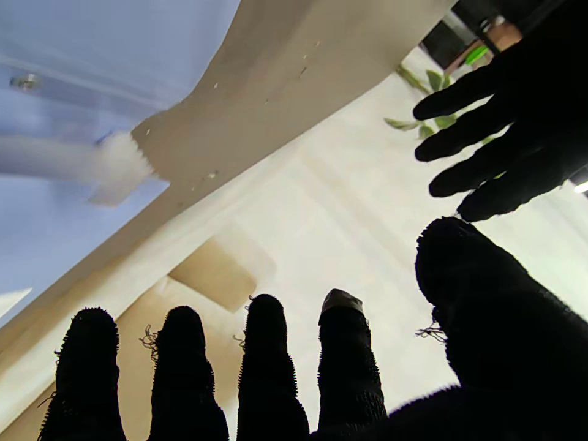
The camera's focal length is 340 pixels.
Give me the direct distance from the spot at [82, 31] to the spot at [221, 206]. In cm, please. 44.4
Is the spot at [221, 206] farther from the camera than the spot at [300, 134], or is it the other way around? spot at [300, 134]
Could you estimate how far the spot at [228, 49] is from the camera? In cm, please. 24.5
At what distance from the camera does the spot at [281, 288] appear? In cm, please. 55.5
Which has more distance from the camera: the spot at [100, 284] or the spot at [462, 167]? spot at [100, 284]
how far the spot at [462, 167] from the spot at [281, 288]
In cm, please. 37.2
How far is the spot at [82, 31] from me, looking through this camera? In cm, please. 13.5
